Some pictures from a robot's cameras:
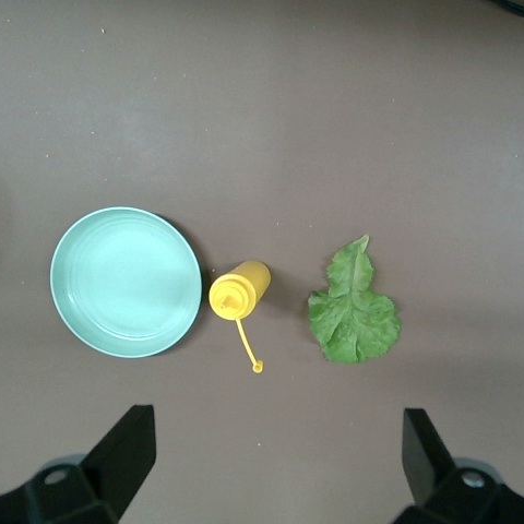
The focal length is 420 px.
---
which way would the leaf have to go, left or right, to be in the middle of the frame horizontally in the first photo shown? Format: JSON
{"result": "left"}
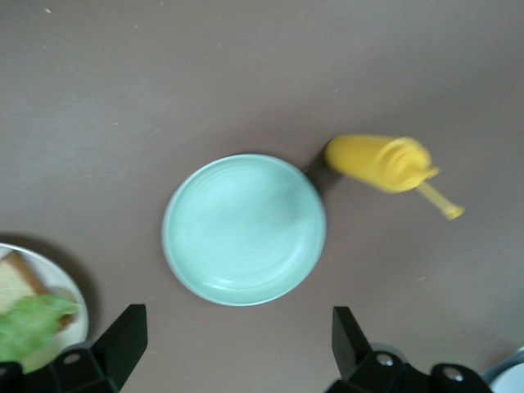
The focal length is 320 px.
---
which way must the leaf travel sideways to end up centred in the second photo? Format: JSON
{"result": "right"}
